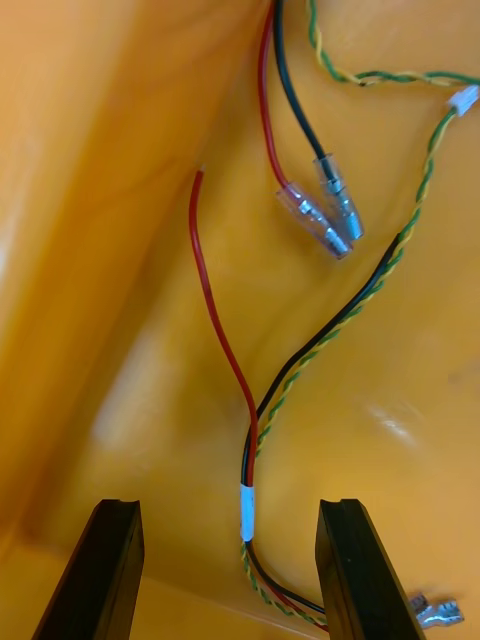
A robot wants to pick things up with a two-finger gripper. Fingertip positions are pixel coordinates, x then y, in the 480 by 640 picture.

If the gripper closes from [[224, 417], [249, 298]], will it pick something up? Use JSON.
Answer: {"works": false, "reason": "slips"}

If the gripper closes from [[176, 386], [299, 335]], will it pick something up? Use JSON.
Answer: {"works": true}

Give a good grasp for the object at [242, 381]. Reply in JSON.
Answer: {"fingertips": [[198, 383], [281, 356]]}

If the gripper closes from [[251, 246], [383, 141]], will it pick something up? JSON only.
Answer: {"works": true}

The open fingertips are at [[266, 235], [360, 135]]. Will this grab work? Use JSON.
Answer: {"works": true}

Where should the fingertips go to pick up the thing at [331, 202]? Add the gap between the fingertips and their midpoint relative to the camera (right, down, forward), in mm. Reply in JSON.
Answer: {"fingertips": [[258, 247], [382, 148]], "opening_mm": 38, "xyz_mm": [22, -30, 98]}

